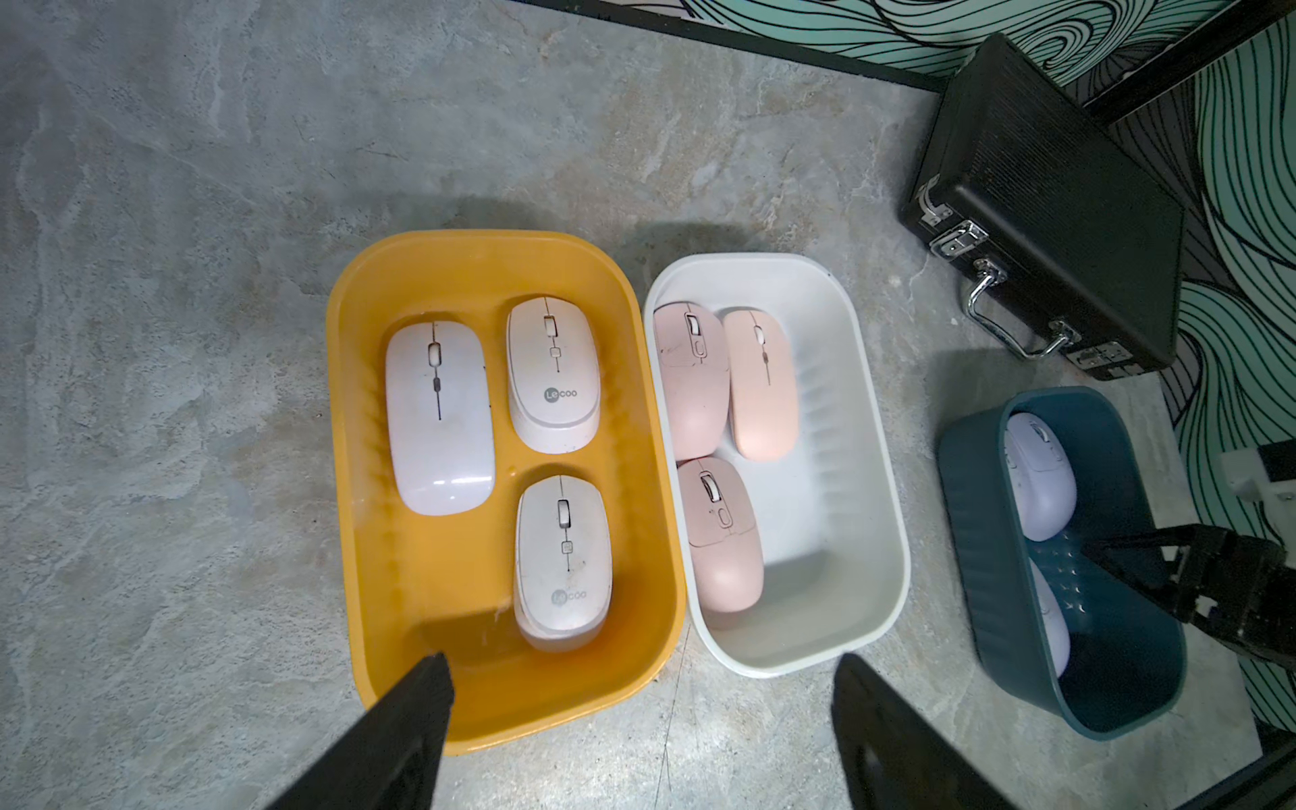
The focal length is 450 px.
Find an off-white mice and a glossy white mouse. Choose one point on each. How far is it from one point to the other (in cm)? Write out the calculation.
Off-white mice: at (564, 541), depth ≈ 28.0 cm
Glossy white mouse: at (439, 400), depth ≈ 27.2 cm
Difference across the image ≈ 11.0 cm
Depth difference = 28.0 − 27.2 = 0.8 cm
Straight-line distance = √(difference across the image² + depth difference²) = √(11.0² + 0.8²) = 11.0 cm
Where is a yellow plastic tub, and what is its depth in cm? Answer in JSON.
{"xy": [425, 569], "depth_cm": 27.3}
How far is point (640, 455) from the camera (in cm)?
28.7
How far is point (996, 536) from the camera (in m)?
0.369
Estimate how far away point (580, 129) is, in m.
0.358
